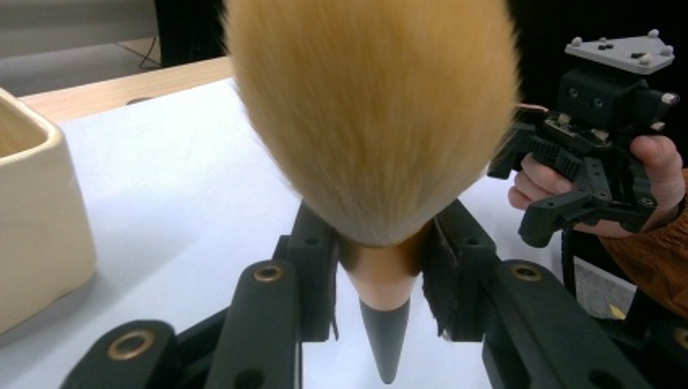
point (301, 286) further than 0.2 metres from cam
No.
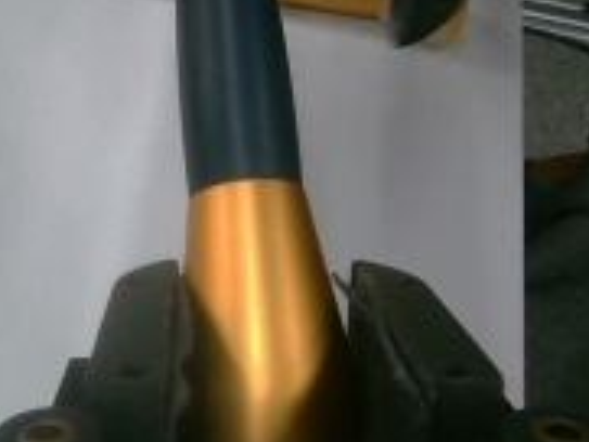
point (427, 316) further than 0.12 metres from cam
No.
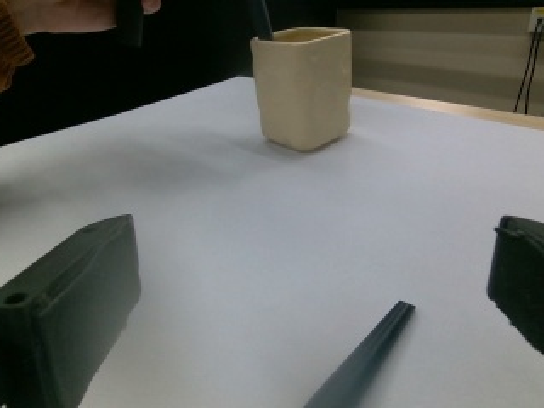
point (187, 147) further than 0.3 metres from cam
Yes.
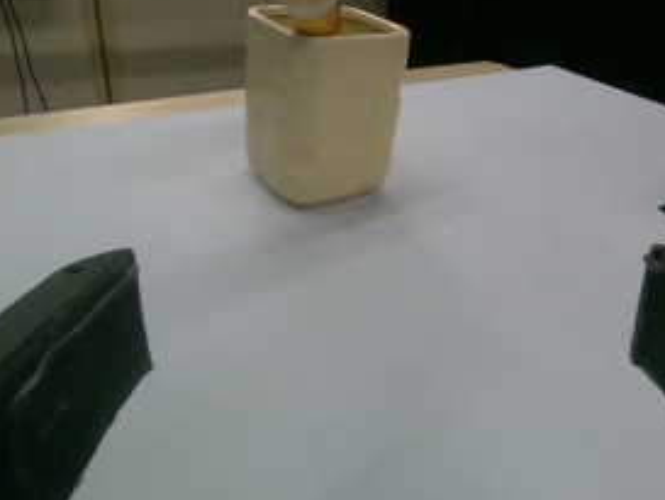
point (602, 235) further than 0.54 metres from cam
No.
